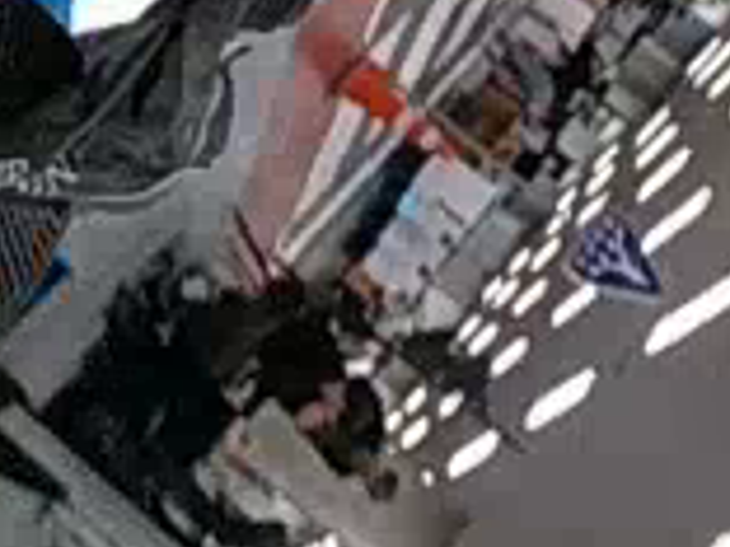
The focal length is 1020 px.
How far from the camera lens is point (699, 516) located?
4.42 meters

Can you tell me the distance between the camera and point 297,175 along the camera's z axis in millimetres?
5865

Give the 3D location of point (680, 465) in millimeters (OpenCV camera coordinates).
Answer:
(1530, 921, 4950)

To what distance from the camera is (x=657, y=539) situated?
4607 mm

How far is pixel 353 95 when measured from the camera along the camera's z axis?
5217mm

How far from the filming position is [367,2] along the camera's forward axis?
4551 mm

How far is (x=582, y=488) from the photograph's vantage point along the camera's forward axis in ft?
19.27

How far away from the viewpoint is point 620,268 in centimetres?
485.4

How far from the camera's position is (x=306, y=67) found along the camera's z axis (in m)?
4.45

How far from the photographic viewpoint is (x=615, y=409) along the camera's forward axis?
6.29 meters

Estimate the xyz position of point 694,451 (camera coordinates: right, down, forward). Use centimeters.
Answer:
(158.9, 84.9, 491.6)
